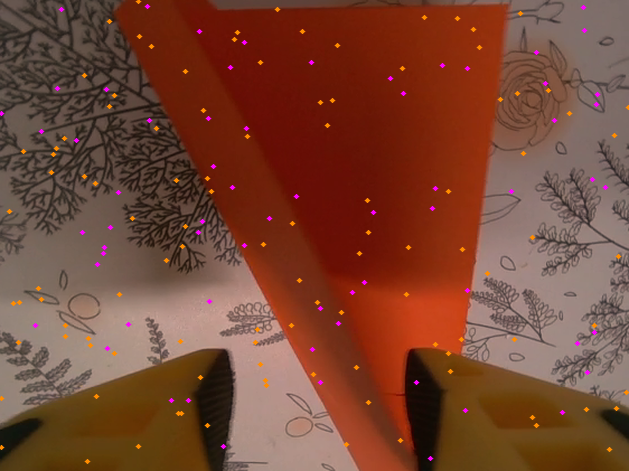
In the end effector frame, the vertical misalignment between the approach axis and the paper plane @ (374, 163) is 1.4 inches up.
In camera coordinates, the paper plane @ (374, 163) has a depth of 4.1 inches.
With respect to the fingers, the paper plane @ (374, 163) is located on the right.
